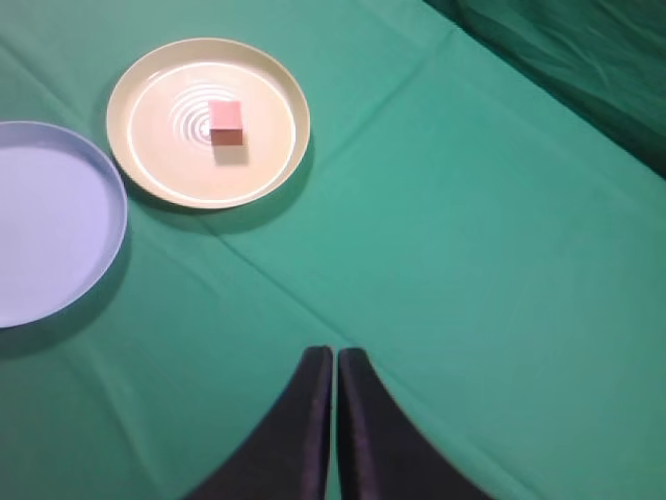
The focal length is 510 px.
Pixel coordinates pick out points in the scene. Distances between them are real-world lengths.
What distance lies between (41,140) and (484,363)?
444 mm

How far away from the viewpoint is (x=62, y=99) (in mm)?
500

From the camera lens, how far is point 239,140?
1.595 ft

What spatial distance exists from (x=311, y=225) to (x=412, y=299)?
4.58 inches

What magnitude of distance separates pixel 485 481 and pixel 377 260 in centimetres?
20.3

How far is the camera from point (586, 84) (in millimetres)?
557

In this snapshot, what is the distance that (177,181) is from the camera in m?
0.473

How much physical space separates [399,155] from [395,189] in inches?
1.50

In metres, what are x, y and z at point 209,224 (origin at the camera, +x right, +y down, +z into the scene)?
(-0.116, -0.006, 0.471)

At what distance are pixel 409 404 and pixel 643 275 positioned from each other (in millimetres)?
266

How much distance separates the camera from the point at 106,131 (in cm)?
49.1

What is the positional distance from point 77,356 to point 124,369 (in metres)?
0.039

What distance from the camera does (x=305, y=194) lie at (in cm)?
49.4

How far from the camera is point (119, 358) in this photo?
419 millimetres

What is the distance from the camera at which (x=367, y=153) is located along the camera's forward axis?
1.699 ft

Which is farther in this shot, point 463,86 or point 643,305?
point 463,86

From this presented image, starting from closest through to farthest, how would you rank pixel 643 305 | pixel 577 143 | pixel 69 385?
pixel 69 385
pixel 643 305
pixel 577 143

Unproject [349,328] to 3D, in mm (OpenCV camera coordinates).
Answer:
(12, 86, 451)

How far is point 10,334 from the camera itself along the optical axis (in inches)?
16.32

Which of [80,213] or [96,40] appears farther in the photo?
[96,40]

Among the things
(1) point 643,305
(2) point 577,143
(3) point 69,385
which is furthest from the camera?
(2) point 577,143

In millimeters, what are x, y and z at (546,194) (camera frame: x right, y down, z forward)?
(215, -37, 521)

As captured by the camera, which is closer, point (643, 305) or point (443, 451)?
point (443, 451)
